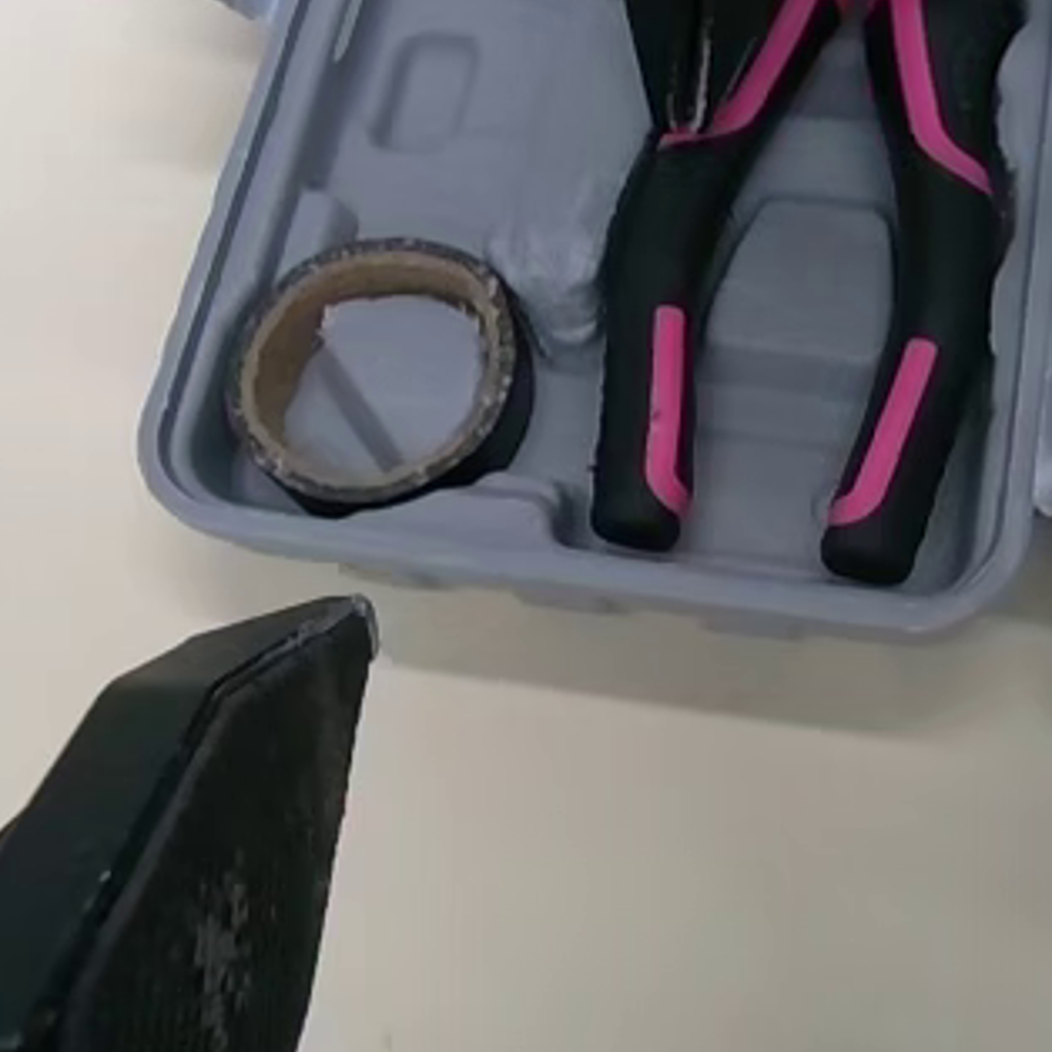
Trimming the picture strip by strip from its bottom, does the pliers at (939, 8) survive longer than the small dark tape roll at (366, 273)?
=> yes
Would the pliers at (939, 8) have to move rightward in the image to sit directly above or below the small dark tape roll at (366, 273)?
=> no
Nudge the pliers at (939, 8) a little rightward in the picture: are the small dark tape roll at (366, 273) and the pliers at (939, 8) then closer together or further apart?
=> further apart
